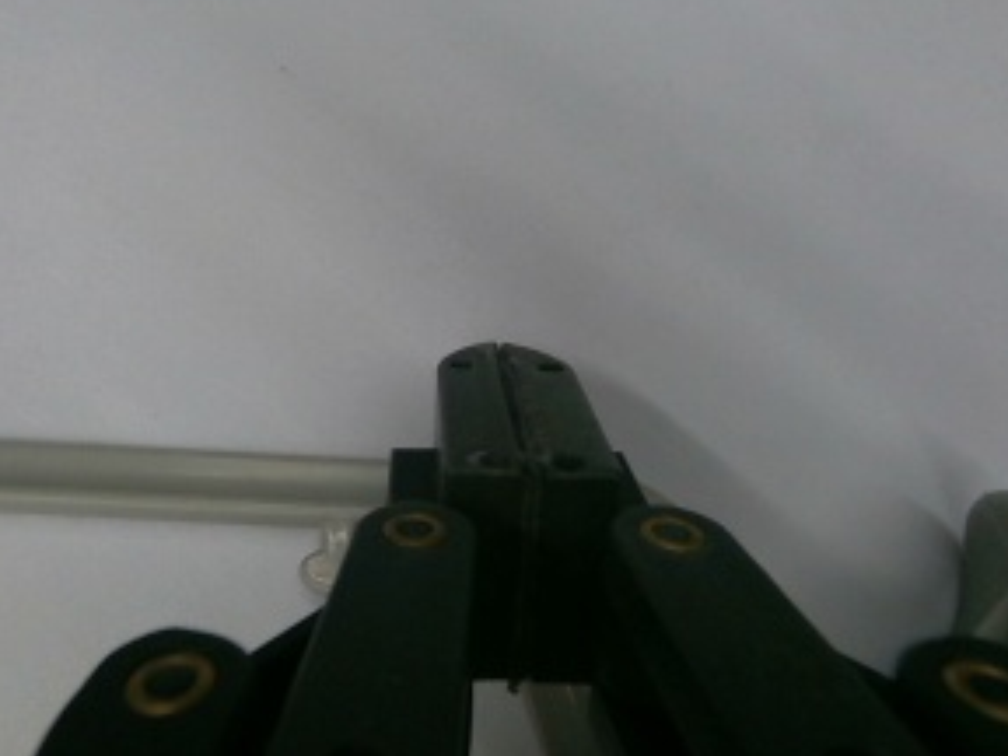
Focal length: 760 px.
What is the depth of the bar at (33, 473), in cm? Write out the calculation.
Physical size ~ 1.0 cm
Edges: (32, 508), (35, 442)
Apparent size = sqrt((35 - 32)**2 + (508 - 442)**2) = 66 px
Distance from the camera = focal length * physical size / apparent size = 760 * 1.0 / 66 = 11.5 cm
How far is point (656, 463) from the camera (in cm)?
11.9
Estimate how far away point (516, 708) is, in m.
0.091
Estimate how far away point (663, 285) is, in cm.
12.7
